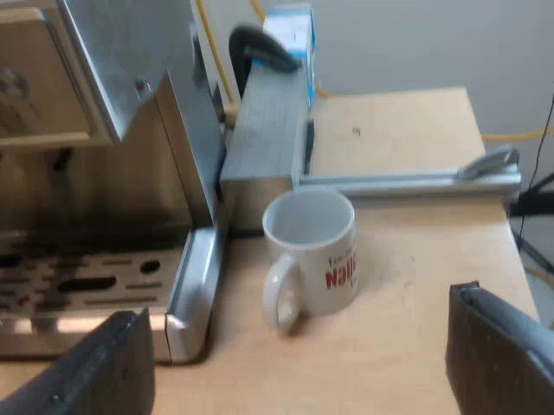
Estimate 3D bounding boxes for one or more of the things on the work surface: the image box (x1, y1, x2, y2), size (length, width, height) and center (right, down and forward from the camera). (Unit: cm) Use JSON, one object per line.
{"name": "white mug", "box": [262, 190, 358, 331], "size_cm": [11.5, 8.0, 9.3], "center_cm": [3.3, 5.6, 48.0]}

